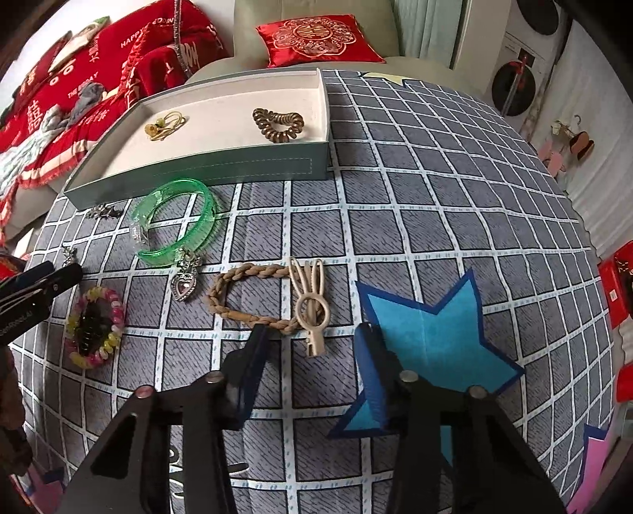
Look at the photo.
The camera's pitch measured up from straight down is 30°.
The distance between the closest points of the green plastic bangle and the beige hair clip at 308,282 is 2.3 inches.
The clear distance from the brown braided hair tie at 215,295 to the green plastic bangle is 1.1 inches.
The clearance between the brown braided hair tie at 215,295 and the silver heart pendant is 0.4 inches.
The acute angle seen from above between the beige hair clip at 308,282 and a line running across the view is 83°.
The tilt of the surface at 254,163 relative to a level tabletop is 90°.
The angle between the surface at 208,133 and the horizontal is 0°.
